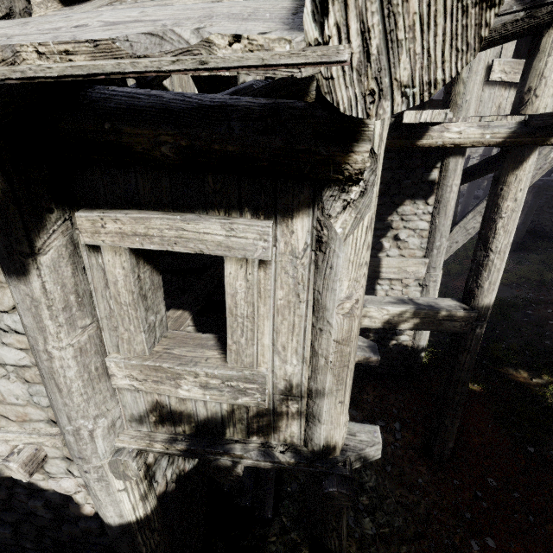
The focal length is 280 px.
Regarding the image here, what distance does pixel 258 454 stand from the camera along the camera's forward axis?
2527 mm

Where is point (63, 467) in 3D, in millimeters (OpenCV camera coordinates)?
(-2195, 1964, 2850)

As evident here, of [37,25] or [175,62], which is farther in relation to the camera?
[37,25]

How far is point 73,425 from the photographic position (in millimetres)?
2408

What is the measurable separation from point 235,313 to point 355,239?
1.00 m

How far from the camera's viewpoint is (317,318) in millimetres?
1976

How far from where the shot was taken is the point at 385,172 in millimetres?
5801

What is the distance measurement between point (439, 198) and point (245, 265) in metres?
5.60

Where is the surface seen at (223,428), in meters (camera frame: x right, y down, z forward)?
(-0.50, 1.43, 2.61)

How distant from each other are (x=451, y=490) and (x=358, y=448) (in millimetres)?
4449

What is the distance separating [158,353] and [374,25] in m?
2.48

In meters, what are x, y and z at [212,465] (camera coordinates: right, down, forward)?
(-0.59, 1.74, 2.55)

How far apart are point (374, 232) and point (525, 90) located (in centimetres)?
332

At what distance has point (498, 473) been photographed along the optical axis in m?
5.33

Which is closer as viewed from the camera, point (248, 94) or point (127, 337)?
point (127, 337)

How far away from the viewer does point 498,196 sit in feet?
12.5

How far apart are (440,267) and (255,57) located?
678 centimetres

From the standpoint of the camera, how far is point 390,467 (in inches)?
229

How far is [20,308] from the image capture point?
199cm

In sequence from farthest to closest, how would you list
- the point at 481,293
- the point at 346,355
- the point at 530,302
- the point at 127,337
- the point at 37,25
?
the point at 530,302 → the point at 481,293 → the point at 127,337 → the point at 346,355 → the point at 37,25

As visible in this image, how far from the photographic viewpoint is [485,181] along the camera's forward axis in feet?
74.6

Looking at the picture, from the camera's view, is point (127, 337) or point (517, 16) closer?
point (127, 337)

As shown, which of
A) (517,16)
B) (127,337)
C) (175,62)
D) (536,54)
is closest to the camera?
(175,62)
